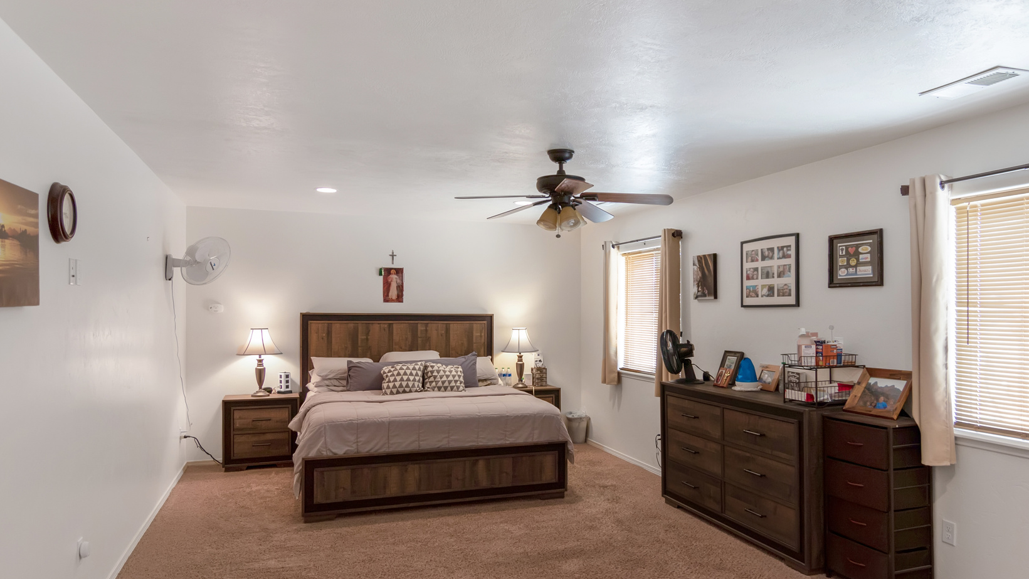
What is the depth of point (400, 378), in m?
5.64
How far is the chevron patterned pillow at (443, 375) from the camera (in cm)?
579.3
